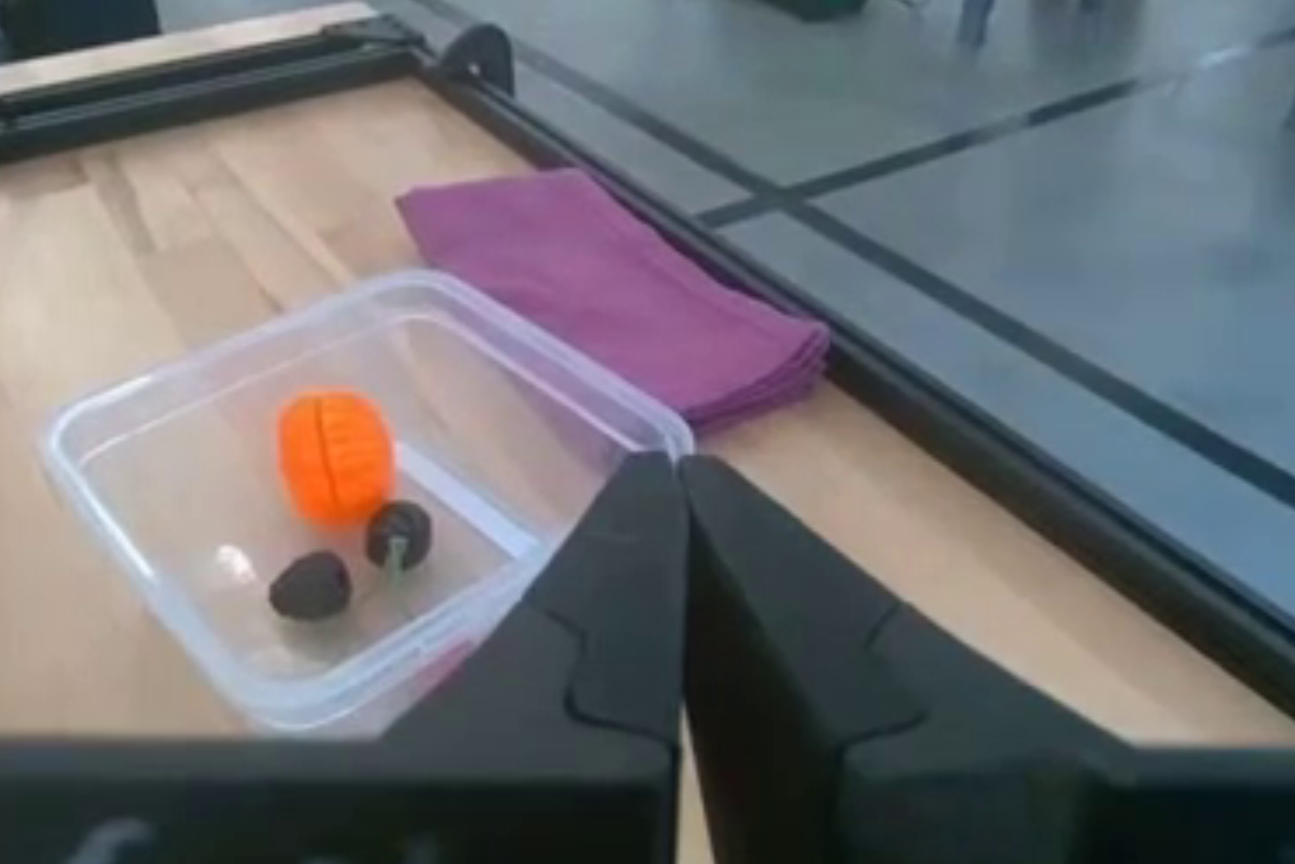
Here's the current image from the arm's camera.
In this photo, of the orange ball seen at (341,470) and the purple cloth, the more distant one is the purple cloth.
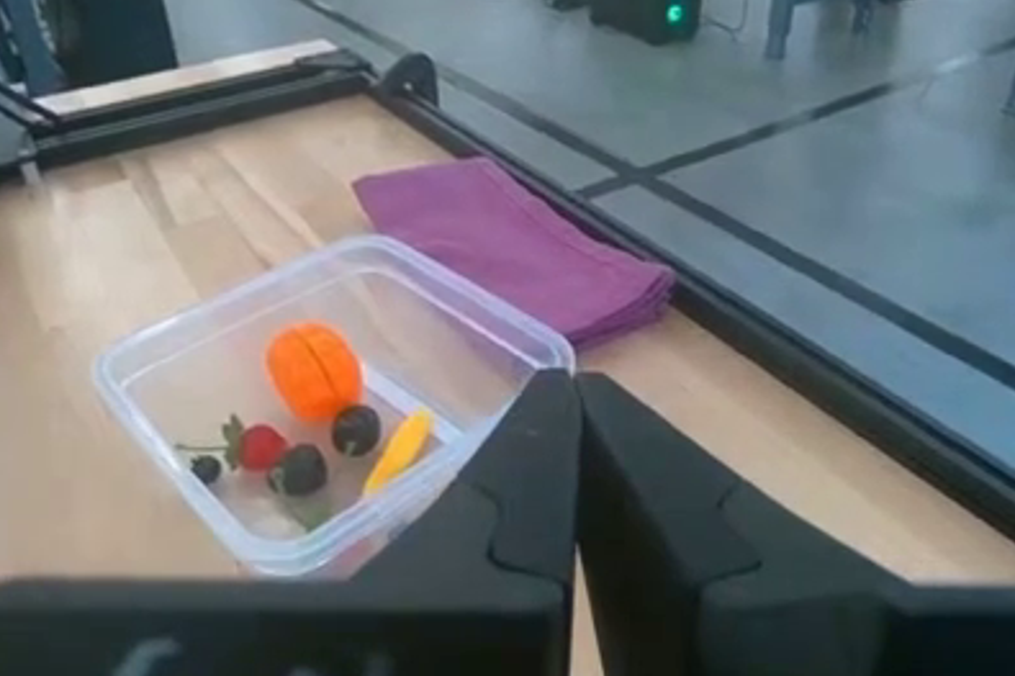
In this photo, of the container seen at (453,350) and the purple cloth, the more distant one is the purple cloth.
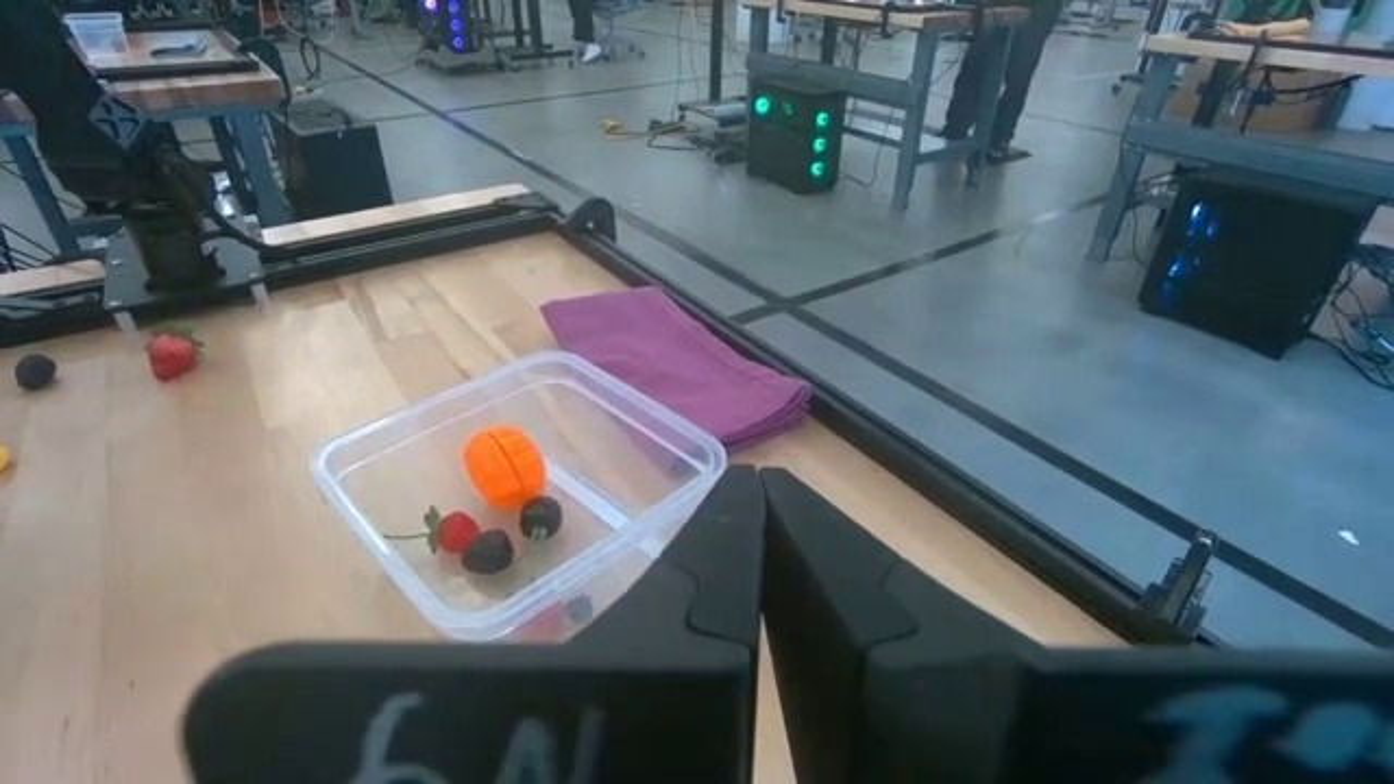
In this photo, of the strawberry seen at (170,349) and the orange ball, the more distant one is the strawberry.
